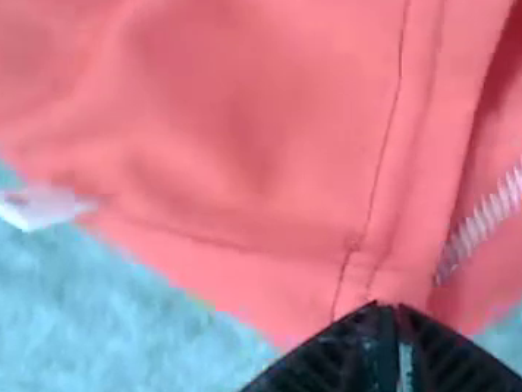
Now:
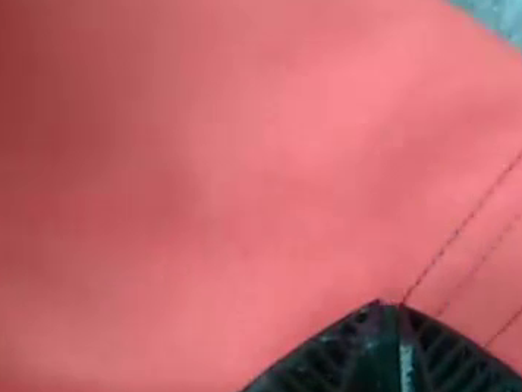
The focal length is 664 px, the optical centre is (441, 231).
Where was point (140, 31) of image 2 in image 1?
out of view
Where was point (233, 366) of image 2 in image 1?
[409, 150]
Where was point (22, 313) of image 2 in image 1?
[266, 64]
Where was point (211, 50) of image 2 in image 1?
out of view
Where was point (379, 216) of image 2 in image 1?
out of view
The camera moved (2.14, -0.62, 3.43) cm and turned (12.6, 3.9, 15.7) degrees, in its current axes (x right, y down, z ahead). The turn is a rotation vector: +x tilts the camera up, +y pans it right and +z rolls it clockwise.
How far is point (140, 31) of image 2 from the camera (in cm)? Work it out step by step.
In image 1: out of view, so can't triangulate
Depth by eye ≈ 11.7 cm
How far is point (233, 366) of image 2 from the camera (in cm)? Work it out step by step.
In image 1: (409, 150)
Lens distortion: small
Corrected for the turn = (409, 150) rotated by (-12.6, -3.9, -15.7) degrees = (363, 313)
Shift in x = 363 − 233 = 130 px
Pixels from centre = 363 − 441 = -78 px
Depth = (focal length × move right − pixels from centre × move ahead) / shift = (664 × 2.14 − (-78) × 3.43) / 130 = (1420.96 − (-267.54)) / 130 = 1688.5 / 130 = 13.0 cm
